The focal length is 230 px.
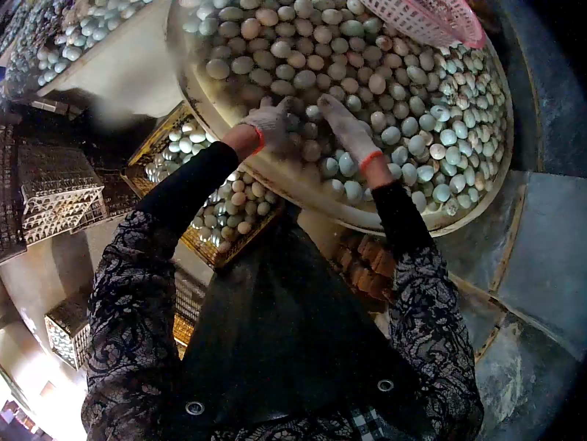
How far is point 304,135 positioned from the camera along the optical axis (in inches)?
16.87

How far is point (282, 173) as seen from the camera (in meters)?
0.41

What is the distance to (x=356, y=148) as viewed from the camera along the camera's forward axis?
355 mm

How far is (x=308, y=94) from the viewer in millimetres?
414

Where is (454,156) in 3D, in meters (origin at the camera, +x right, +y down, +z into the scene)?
(0.401, -0.156, 0.433)

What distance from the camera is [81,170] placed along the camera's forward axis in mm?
579

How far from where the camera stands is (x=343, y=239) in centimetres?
118.5

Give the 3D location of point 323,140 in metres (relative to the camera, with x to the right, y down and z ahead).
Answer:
(0.064, -0.162, 0.437)

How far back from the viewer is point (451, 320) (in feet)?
0.65

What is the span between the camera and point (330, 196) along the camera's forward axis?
428 millimetres

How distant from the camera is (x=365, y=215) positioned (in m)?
0.40

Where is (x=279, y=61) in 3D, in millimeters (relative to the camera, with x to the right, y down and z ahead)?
(-18, -337, 389)
